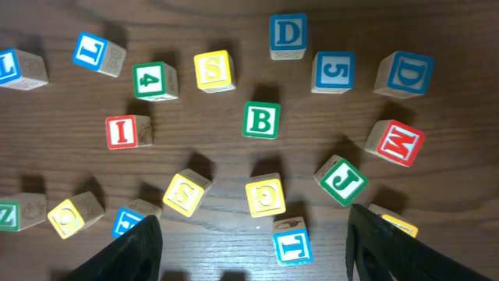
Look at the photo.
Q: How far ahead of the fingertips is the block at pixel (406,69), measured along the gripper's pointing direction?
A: Approx. 13.5 centimeters.
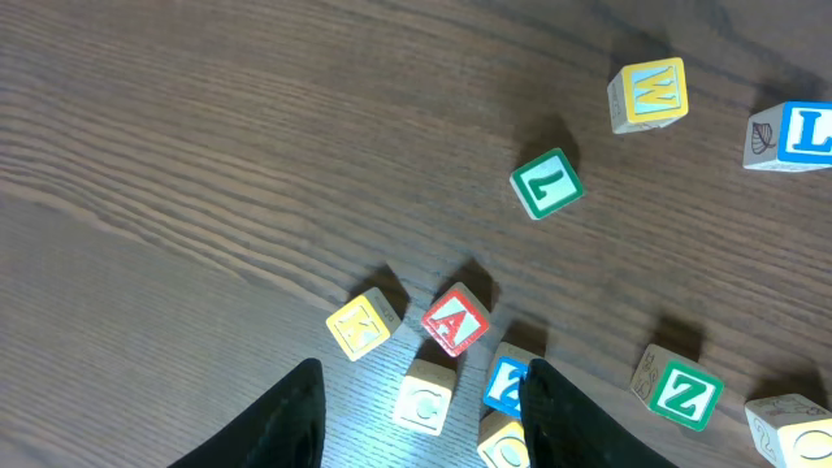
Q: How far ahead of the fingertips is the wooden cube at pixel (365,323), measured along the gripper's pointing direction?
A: Approx. 13.0 centimeters.
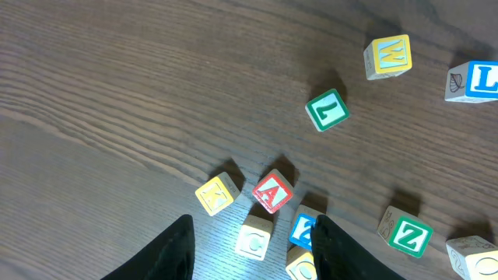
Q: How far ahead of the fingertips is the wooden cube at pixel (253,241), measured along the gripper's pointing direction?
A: Approx. 10.6 centimeters.
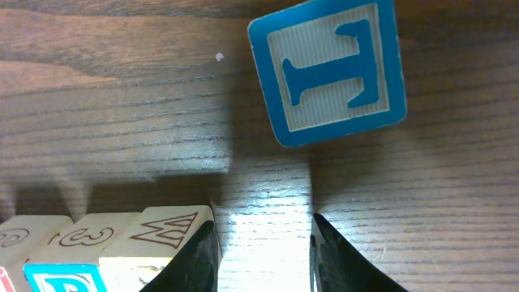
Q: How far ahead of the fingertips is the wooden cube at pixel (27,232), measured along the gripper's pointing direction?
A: Approx. 1.1 centimeters.
